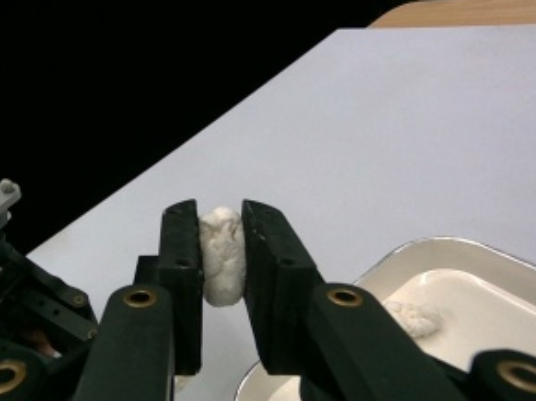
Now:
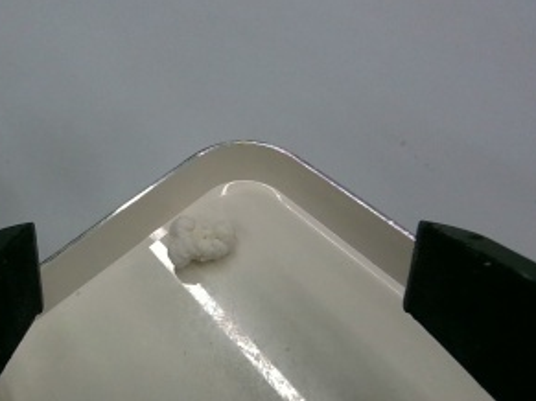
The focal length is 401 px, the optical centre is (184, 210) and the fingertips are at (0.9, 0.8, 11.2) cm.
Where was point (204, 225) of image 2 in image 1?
[410, 307]
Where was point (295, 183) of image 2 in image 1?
[490, 267]
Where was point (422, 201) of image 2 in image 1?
out of view
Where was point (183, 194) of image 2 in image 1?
[387, 284]
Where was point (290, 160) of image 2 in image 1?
[480, 249]
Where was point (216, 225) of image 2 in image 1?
[421, 307]
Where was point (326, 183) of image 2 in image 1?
[521, 265]
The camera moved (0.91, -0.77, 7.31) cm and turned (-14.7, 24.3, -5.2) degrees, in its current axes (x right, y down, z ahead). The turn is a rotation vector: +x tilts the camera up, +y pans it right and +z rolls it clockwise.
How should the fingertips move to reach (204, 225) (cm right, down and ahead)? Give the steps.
Match in image 1: (410, 307)
Lens distortion: small
Corrected for the turn = (410, 307) rotated by (14.7, -24.3, 5.2) degrees = (212, 206)
Shift in y = 206 − 225 = -19 px
Pixels from centre = 206 − 210 = -4 px
Depth = (focal length × move down − pixels from centre × move ahead) ÷ shift = (401 × (-0.77) − (-4) × 7.31) ÷ (-19) = (-308.77 − (-29.24)) ÷ (-19) = -279.53 ÷ (-19) = 14.7 cm
Right of the camera = (x − centre x) × depth ÷ focal length = (204 − 184) × 14.7 ÷ 401 = 0.7 cm
Down from the camera = (y − centre y) × depth ÷ focal length = (225 − 210) × 14.7 ÷ 401 = 0.5 cm
From the fingertips = (right, down, depth) − fingertips = (0.7, 0.5, 14.7) − (0.9, 0.8, 11.2) = (-0.2, -0.3, 3.5) cm
Between the fingers? no
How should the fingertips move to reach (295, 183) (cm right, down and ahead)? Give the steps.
Match in image 1: (490, 267)
Lens distortion: small, but the parallax is too slight for a reliable depth
Depth by eye ≈ 16.1 cm
Right of the camera = (x − centre x) × depth ÷ focal length = (295 − 184) × 16.1 ÷ 401 = 4.5 cm
Down from the camera = (y − centre y) × depth ÷ focal length = (183 − 210) × 16.1 ÷ 401 = -1.1 cm
From the fingertips = (right, down, depth) − fingertips = (4.5, -1.1, 16.1) − (0.9, 0.8, 11.2) = (3.6, -1.9, 4.9) cm
Between the fingers? no
